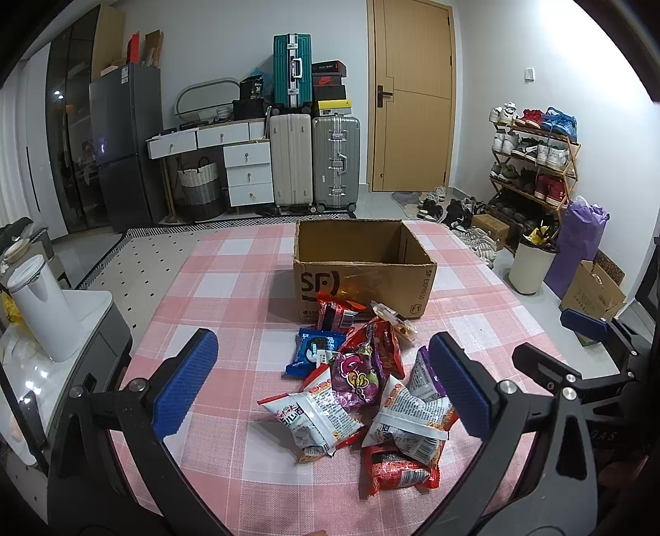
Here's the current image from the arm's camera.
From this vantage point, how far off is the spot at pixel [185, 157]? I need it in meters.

It's roughly 1.919 meters from the lens.

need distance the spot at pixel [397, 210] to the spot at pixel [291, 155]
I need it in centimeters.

Somewhere around 109.9 centimeters.

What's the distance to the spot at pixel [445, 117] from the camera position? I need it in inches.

I'd say 98.2 inches.

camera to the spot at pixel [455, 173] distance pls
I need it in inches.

116.2 inches from the camera.

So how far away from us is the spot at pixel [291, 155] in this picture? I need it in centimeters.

Somewhere near 198.6 centimeters.

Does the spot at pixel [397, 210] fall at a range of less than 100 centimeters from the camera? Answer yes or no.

No.

